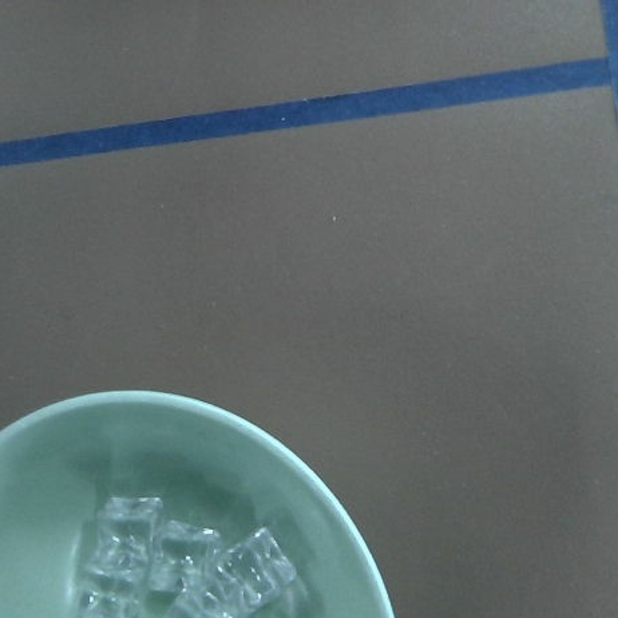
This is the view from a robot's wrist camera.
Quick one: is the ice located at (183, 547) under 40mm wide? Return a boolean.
True
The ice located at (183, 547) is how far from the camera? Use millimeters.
201mm.
